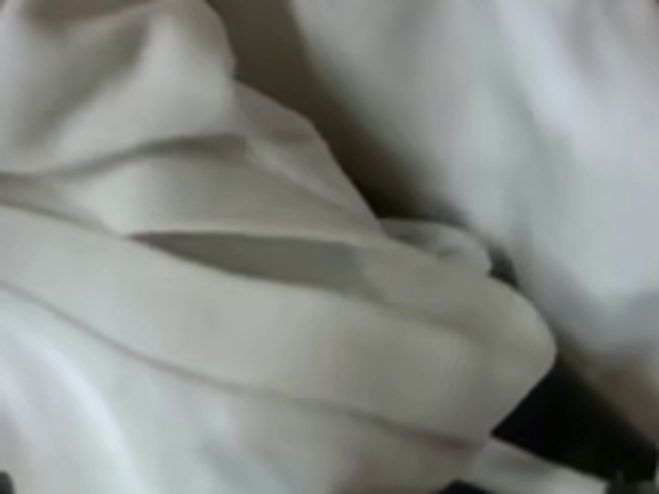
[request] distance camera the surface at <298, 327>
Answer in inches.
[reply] 5.9 in
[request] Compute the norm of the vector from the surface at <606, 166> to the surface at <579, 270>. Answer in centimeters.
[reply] 2.0 cm
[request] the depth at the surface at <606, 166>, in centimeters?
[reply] 15.6 cm
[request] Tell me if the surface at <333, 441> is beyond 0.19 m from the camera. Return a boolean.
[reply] false
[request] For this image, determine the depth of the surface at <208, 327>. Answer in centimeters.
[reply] 14.9 cm
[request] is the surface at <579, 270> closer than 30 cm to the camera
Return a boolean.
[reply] true
